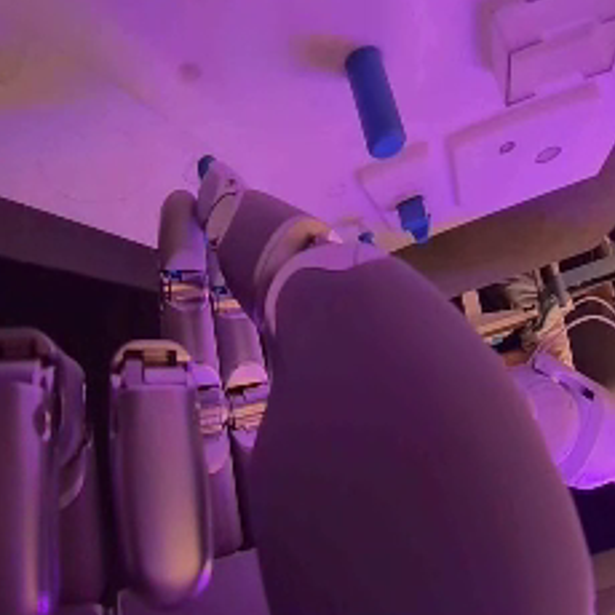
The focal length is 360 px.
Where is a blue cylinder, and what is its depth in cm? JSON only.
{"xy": [383, 132], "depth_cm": 12.8}
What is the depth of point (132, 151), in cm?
17.5
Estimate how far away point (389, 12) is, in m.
0.128
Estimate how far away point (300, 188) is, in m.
0.247
